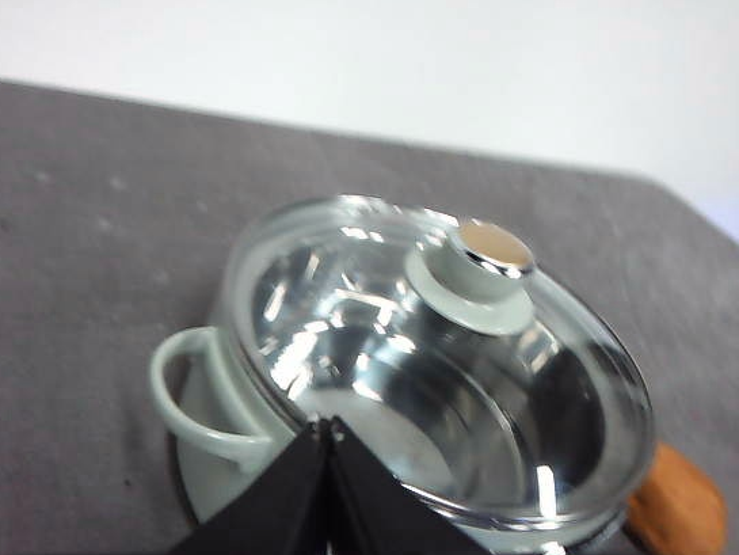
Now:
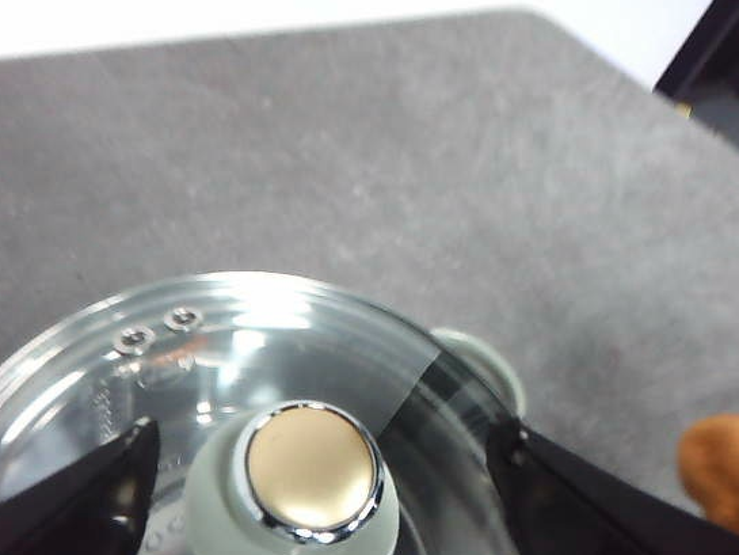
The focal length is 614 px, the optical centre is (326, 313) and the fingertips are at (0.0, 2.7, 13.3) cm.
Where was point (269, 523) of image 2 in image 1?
[474, 258]
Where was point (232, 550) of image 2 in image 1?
[442, 292]
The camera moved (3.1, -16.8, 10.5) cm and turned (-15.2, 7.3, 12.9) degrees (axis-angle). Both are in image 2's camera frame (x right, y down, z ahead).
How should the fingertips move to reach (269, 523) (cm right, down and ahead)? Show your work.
Same point in image 1: (474, 258)
Lens distortion: small
With the camera's turn undone = (474, 258) rotated by (15.2, -7.3, -12.9) degrees = (365, 65)
Disparity in y = 65 - 523 = -458 px
Pixels from centre = 65 - 313 = -248 px
Depth = (focal length × move down - pixels from centre × move ahead) / disparity = (614 × (-16.8) - (-248) × 10.5) / (-458) = (-10315.2 - (-2604)) / (-458) = -7711.2 / (-458) = 16.8 cm
Right of the camera = (x - centre x) × depth / focal length = (269 - 326) × 16.8 / 614 = -1.6 cm
Down from the camera = (y - centre y) × depth / focal length = (523 - 313) × 16.8 / 614 = 5.7 cm
From the fingertips = (right, down, depth) - fingertips = (-1.6, 5.7, 16.8) - (0.0, 2.7, 13.3) = (-1.6, 3.0, 3.5) cm
Is that point where the fingertips would close? no
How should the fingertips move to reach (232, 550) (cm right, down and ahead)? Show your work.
Same point in image 1: (442, 292)
Lens distortion: small
With the camera's turn undone = (442, 292) rotated by (15.2, -7.3, -12.9) degrees = (340, 108)
Disparity in y = 108 - 550 = -442 px
Pixels from centre = 108 - 313 = -205 px
Depth = (focal length × move down - pixels from centre × move ahead) / disparity = (614 × (-16.8) - (-205) × 10.5) / (-442) = (-10315.2 - (-2152.5)) / (-442) = -8162.7 / (-442) = 18.5 cm
Right of the camera = (x - centre x) × depth / focal length = (232 - 326) × 18.5 / 614 = -2.8 cm
Down from the camera = (y - centre y) × depth / focal length = (550 - 313) × 18.5 / 614 = 7.1 cm
From the fingertips = (right, down, depth) - fingertips = (-2.8, 7.1, 18.5) - (0.0, 2.7, 13.3) = (-2.8, 4.4, 5.2) cm
Is that point where the fingertips would close? no
